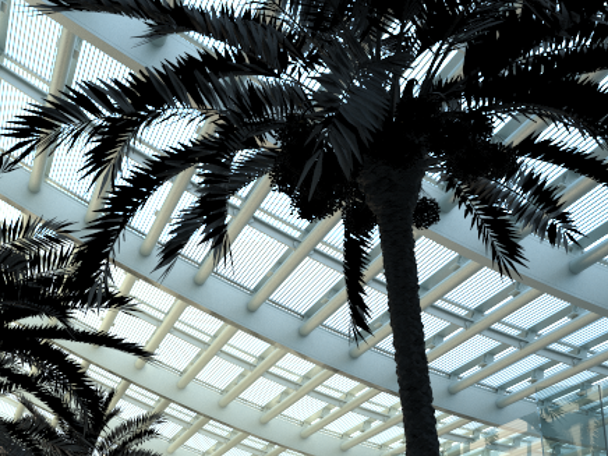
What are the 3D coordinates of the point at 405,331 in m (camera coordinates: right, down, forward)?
(0.71, 0.71, 8.76)

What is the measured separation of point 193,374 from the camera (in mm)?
25168

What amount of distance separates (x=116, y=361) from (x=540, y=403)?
18.8 metres

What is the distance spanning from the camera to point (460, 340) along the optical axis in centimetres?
1905

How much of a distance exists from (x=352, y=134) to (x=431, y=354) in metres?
13.2

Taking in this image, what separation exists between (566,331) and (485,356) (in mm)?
2992

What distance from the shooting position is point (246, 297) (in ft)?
68.8

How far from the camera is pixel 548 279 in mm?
15731

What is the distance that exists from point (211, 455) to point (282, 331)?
11.0 meters

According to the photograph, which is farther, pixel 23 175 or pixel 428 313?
pixel 23 175

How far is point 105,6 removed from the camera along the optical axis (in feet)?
28.3

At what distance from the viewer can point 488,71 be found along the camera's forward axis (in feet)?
28.4

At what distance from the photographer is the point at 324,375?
22.5 meters

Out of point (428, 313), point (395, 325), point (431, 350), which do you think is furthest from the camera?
point (431, 350)

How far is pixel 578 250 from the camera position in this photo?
16.1 meters

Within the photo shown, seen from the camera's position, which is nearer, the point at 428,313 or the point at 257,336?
the point at 428,313

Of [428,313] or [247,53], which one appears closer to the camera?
[247,53]

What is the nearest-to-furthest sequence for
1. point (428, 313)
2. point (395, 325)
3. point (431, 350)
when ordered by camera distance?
point (395, 325) < point (428, 313) < point (431, 350)

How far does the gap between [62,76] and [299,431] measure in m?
12.1

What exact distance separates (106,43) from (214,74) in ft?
18.9

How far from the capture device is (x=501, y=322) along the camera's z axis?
18.9 meters

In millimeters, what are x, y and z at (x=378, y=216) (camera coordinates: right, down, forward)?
(539, -79, 9109)

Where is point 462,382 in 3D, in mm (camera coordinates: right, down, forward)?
(2698, 2562, 20953)
